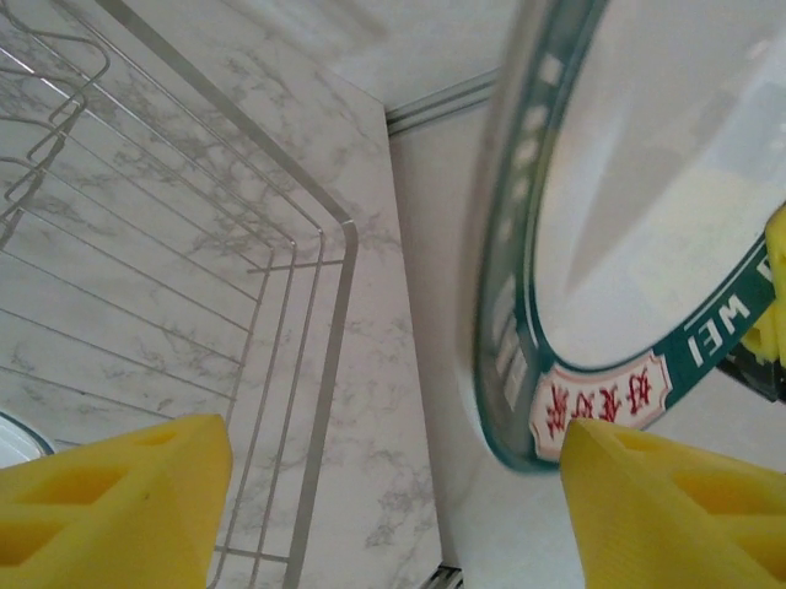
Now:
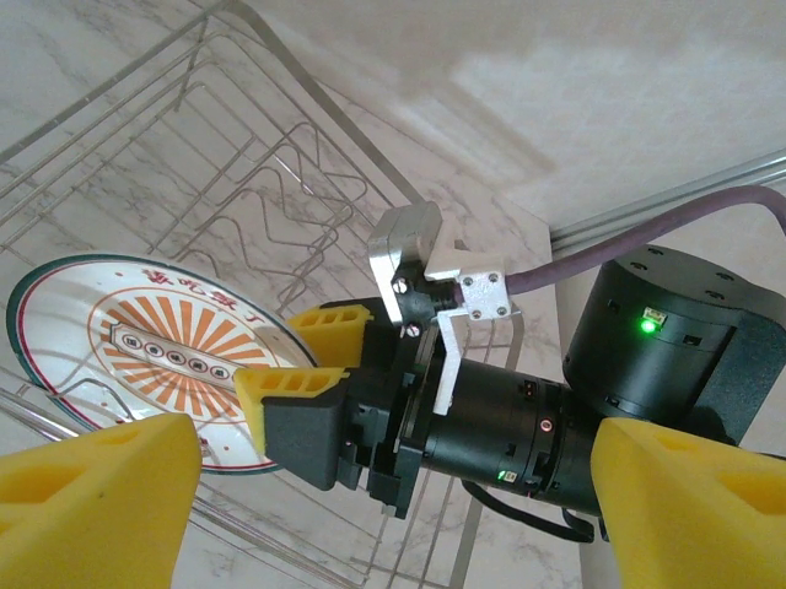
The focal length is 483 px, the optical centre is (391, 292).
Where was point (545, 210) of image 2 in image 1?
[379, 87]
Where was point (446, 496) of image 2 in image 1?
[286, 433]
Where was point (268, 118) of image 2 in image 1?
out of view
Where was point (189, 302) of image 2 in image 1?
out of view
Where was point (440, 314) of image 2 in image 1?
moved
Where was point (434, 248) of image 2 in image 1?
moved
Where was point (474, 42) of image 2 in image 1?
out of view
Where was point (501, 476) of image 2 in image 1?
moved
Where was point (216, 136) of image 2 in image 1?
out of view
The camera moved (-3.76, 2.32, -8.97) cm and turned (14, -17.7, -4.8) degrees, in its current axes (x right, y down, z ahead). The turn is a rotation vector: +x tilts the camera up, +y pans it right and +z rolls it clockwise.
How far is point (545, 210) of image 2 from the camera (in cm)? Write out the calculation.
In image 1: (379, 87)
Lens distortion: small
Corrected for the turn = (379, 87) rotated by (-14, 17.7, 4.8) degrees = (540, 216)
Disparity in y = 216 − 210 = 6 px, too small to triangulate
Estimated depth ≈ 81.4 cm
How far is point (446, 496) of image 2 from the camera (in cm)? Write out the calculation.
In image 1: (286, 433)
Lens distortion: small
Corrected for the turn = (286, 433) rotated by (-14, 17.7, 4.8) degrees = (417, 565)
Disparity in y = 565 − 496 = 69 px
Pixels from centre = 565 − 292 = 273 px
Depth = (focal length × move down − pixels from centre × move ahead) ÷ disparity = (483 × 2.32 − 273 × (-8.97)) ÷ 69 = (1120.56 − (-2448.81)) ÷ 69 = 3569.37 ÷ 69 = 51.7 cm
